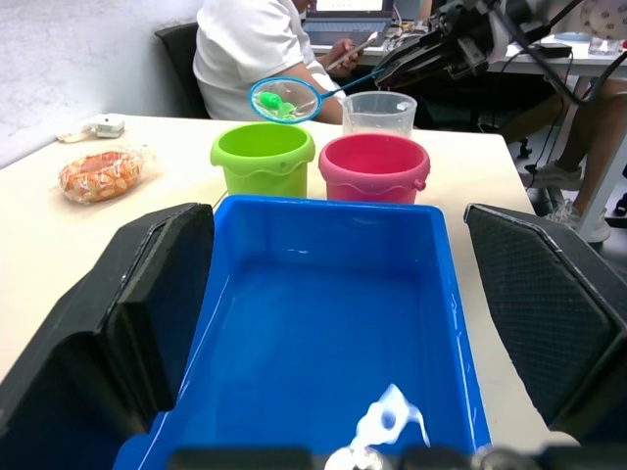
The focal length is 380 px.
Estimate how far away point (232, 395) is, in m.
0.24
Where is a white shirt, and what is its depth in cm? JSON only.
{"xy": [255, 48], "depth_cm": 82.9}
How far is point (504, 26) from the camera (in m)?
0.29
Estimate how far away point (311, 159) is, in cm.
39.3
